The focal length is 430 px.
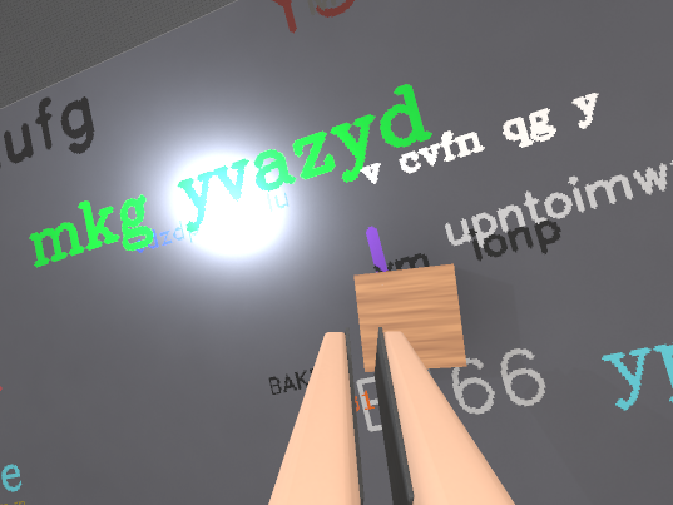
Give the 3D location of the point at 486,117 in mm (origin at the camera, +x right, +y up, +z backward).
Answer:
(63, 57, -184)

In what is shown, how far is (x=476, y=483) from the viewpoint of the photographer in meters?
0.06

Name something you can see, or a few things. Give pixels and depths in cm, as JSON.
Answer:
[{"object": "block", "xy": [412, 313], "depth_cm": 15.2}]

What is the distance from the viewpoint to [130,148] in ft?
0.74

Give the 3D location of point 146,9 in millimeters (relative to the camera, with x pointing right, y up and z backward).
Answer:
(-549, 696, -1228)

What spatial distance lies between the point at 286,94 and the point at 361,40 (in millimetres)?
42

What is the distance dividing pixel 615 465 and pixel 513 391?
0.04m

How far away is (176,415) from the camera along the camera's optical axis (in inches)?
8.29

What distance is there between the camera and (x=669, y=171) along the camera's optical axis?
0.17 meters

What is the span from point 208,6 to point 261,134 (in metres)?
1.19

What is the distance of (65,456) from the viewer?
22.5cm

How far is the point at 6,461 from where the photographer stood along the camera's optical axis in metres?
0.23

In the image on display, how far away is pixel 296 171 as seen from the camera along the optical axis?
202mm

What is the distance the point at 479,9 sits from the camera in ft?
0.61
